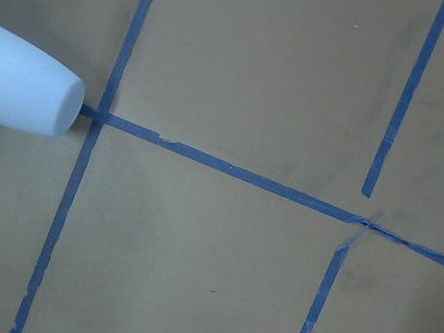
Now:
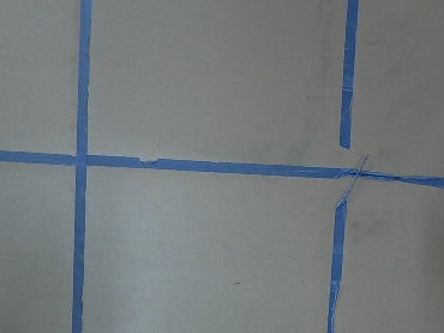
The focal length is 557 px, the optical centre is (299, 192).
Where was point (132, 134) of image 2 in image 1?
[160, 108]
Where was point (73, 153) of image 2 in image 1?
[95, 106]
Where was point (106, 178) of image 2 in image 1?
[118, 142]
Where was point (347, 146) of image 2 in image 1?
[367, 194]
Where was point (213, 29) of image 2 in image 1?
[277, 34]
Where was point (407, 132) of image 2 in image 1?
[430, 202]
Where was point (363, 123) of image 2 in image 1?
[390, 177]
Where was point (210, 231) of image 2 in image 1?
[204, 230]
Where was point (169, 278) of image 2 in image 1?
[147, 263]
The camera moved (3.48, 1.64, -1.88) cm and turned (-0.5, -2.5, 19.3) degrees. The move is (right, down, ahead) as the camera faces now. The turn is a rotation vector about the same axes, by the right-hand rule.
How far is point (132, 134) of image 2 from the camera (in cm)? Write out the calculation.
In image 1: (160, 108)
Lens distortion: small
Without the rotation = (160, 108) rotated by (0.5, 2.5, -19.3) degrees = (165, 150)
Shift in x = 165 - 132 = 33 px
Pixels from centre = 165 - 299 = -134 px
Depth = (focal length · move right - pixels from centre · move ahead) / shift = (557 · 3.48 - (-134) · (-1.88)) / 33 = (1938.36 - 251.92) / 33 = 1686.44 / 33 = 51.1 cm
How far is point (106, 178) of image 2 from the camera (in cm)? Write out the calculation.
In image 1: (118, 142)
Lens distortion: small
Without the rotation = (118, 142) rotated by (0.5, 2.5, -19.3) degrees = (137, 196)
Shift in x = 137 - 106 = 31 px
Pixels from centre = 137 - 299 = -162 px
Depth = (focal length · move right - pixels from centre · move ahead) / shift = (557 · 3.48 - (-162) · (-1.88)) / 31 = (1938.36 - 304.56) / 31 = 1633.8 / 31 = 52.7 cm
